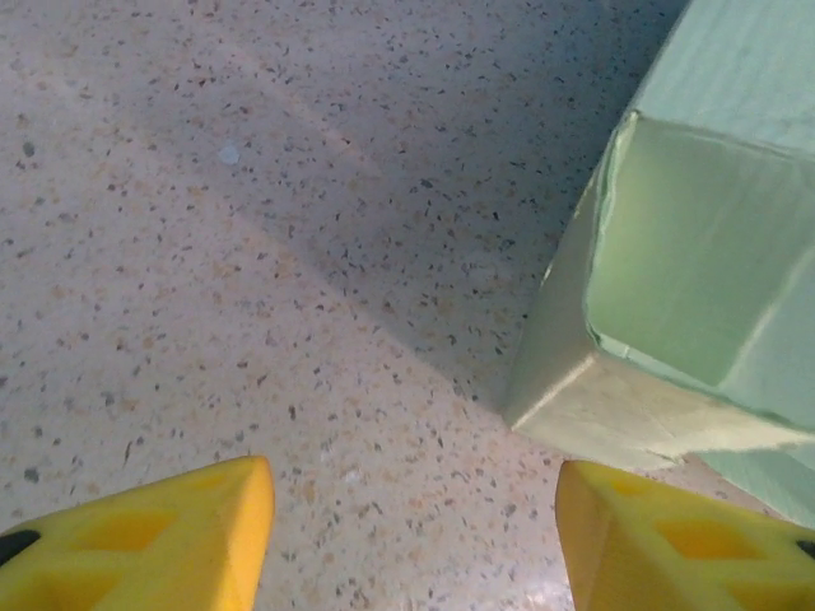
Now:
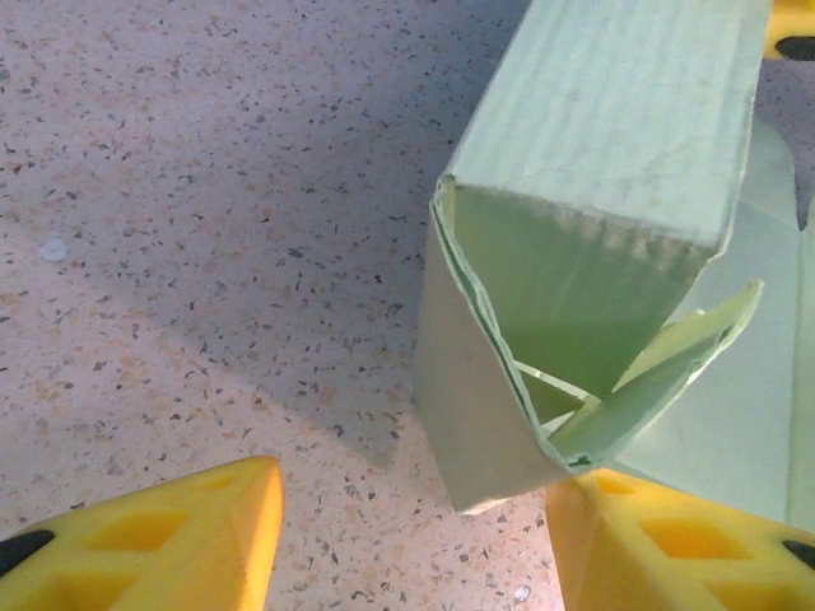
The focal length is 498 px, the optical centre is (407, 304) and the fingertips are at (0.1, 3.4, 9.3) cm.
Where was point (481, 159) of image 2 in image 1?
[662, 98]
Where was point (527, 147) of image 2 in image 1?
[701, 93]
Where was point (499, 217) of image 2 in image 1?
[669, 147]
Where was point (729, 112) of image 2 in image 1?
out of view
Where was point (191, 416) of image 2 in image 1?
[332, 308]
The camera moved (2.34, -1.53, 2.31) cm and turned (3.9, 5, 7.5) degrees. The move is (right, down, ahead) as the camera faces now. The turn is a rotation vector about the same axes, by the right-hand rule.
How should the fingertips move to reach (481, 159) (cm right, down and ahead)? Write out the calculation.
In image 1: (662, 98)
Lens distortion: small
With the camera's turn undone = (662, 98) rotated by (-3.9, -5, -7.5) degrees = (579, 117)
Parallax in x = 579 - 481 = 98 px
Pixels from centre = 579 - 407 = 172 px
Depth = (focal length × move right - pixels from centre × move ahead) / parallax = (498 × 2.34 - 172 × 2.31) / 98 = (1165.32 - 397.32) / 98 = 768 / 98 = 7.8 cm
Right of the camera = (x - centre x) × depth / focal length = (481 - 407) × 7.8 / 498 = 1.2 cm
Down from the camera = (y - centre y) × depth / focal length = (159 - 304) × 7.8 / 498 = -2.3 cm
Offset = (right, down, depth) - fingertips = (1.2, -2.3, 7.8) - (0.1, 3.4, 9.3) = (1.1, -5.7, -1.5) cm
Would closing now pinch that exact spot? no
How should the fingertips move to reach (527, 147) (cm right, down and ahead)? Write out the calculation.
In image 1: (701, 93)
Lens distortion: small
With the camera's turn undone = (701, 93) rotated by (-3.9, -5, -7.5) degrees = (613, 109)
Parallax in x = 613 - 527 = 86 px
Pixels from centre = 613 - 407 = 206 px
Depth = (focal length × move right - pixels from centre × move ahead) / parallax = (498 × 2.34 - 206 × 2.31) / 86 = (1165.32 - 475.86) / 86 = 689.46 / 86 = 8.0 cm
Right of the camera = (x - centre x) × depth / focal length = (527 - 407) × 8.0 / 498 = 1.9 cm
Down from the camera = (y - centre y) × depth / focal length = (147 - 304) × 8.0 / 498 = -2.5 cm
Offset = (right, down, depth) - fingertips = (1.9, -2.5, 8.0) - (0.1, 3.4, 9.3) = (1.8, -5.9, -1.3) cm
Would closing now pinch that exact spot? no
